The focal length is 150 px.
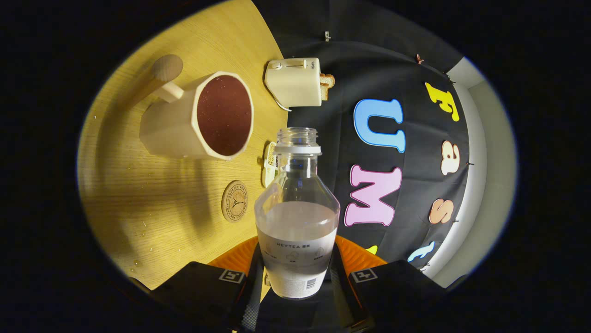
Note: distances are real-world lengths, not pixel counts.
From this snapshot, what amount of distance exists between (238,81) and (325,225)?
136mm

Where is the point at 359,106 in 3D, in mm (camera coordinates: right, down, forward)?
(297, -377, 642)

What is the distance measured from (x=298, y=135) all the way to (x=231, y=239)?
25.3 cm

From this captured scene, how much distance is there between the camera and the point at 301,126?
68.3 centimetres

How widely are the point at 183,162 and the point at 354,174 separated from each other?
66.4 cm

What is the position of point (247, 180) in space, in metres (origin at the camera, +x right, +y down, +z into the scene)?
(-0.114, 0.020, 0.316)

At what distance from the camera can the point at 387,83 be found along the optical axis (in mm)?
605

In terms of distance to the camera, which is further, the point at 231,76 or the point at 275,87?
the point at 275,87

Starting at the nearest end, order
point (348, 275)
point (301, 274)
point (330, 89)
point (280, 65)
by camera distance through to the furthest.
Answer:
point (348, 275), point (301, 274), point (280, 65), point (330, 89)

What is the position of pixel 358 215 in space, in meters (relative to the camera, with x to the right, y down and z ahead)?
(0.292, 0.246, 0.696)

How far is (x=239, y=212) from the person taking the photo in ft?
0.88

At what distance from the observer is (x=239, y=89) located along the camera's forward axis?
3.99 inches

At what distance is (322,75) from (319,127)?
0.31 m

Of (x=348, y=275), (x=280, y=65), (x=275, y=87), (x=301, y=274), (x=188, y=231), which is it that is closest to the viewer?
(x=348, y=275)

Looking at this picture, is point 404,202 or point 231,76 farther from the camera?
point 404,202

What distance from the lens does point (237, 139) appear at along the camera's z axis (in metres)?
0.11

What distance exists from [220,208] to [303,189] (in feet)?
0.61

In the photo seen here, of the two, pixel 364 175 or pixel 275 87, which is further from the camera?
pixel 364 175

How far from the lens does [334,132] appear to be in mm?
670

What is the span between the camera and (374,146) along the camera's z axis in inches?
25.78

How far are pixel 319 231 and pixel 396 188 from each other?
2.463ft

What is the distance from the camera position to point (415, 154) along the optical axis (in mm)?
632

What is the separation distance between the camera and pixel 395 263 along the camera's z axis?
67mm
